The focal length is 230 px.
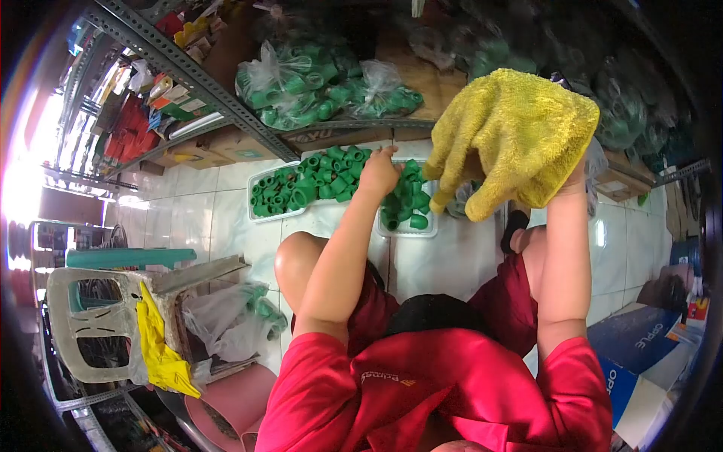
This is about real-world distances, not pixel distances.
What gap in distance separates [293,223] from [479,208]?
2.315 feet

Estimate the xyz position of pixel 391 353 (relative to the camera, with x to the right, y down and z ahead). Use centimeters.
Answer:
(4.0, 18.3, 31.2)

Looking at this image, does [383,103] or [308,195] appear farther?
[308,195]

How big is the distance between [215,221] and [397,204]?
0.847 m

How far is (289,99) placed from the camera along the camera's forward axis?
0.457 m

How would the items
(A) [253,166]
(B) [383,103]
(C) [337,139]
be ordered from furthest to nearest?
(A) [253,166], (C) [337,139], (B) [383,103]

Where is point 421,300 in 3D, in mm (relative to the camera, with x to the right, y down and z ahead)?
(108, 130, 423)

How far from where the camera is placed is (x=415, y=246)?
2.513ft

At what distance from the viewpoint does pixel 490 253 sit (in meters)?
0.716

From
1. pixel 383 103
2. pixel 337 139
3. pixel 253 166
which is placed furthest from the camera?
pixel 253 166

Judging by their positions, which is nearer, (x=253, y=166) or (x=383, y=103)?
(x=383, y=103)

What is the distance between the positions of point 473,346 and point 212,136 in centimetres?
98.3

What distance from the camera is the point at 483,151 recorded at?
224 mm

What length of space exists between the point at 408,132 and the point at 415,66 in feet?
0.790

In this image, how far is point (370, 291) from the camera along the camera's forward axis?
0.407m

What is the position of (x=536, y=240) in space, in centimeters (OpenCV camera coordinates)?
(31.4, 1.6, 34.1)

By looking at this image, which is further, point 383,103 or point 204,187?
point 204,187

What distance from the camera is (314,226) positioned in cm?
83.5

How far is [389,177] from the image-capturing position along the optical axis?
36.5cm

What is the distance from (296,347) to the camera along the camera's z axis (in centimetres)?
24.7

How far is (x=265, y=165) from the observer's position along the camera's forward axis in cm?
88.8

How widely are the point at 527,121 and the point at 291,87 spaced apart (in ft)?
1.537

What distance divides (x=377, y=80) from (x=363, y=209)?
0.335m
